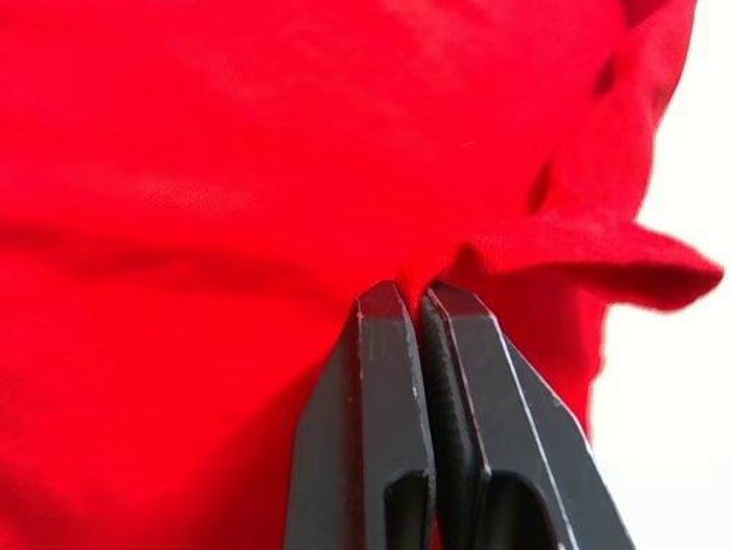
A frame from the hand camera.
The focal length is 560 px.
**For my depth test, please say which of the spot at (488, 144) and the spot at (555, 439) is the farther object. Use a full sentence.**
Comparing the spot at (488, 144) with the spot at (555, 439), the object at greater depth is the spot at (488, 144).

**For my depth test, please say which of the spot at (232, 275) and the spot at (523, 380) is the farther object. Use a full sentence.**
Comparing the spot at (232, 275) with the spot at (523, 380), the object at greater depth is the spot at (232, 275).

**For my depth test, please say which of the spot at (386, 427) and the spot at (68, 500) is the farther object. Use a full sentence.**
Comparing the spot at (386, 427) with the spot at (68, 500), the object at greater depth is the spot at (68, 500).

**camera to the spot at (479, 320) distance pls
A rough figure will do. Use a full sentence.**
The depth of the spot at (479, 320) is 7 centimeters.

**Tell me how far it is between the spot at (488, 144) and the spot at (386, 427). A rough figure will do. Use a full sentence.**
The spot at (488, 144) and the spot at (386, 427) are 11 centimeters apart.

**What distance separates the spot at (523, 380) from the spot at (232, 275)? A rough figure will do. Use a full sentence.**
The spot at (523, 380) and the spot at (232, 275) are 6 centimeters apart.

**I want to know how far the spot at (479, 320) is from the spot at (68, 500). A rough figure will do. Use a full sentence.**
The actual distance between the spot at (479, 320) and the spot at (68, 500) is close to 7 centimeters.

